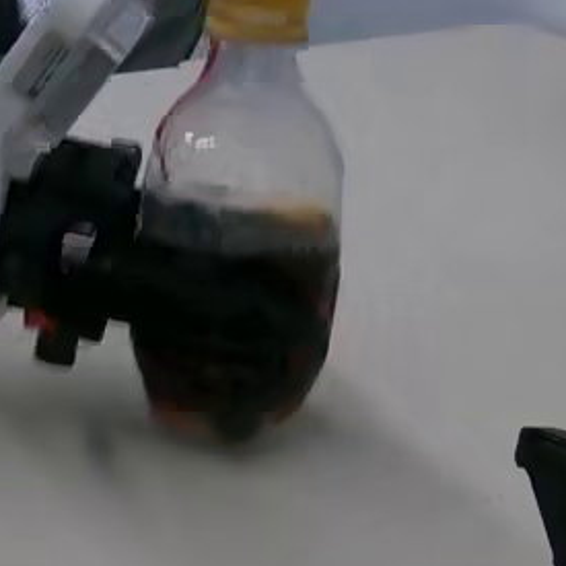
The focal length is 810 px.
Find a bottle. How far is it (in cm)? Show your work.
Pixel: (243, 173)
Edges: (145, 192), (340, 204)
Apparent size = √((340 - 145)² + (204 - 192)²) = 195 px
Actual size ≈ 6.5 cm
Distance from the camera = focal length × actual size / apparent size = 810 × 6.5 / 195 = 27.0 cm
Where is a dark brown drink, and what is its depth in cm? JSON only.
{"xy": [225, 377], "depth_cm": 27.8}
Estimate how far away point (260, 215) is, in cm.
25.5
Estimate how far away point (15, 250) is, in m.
0.267
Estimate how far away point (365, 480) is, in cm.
28.9
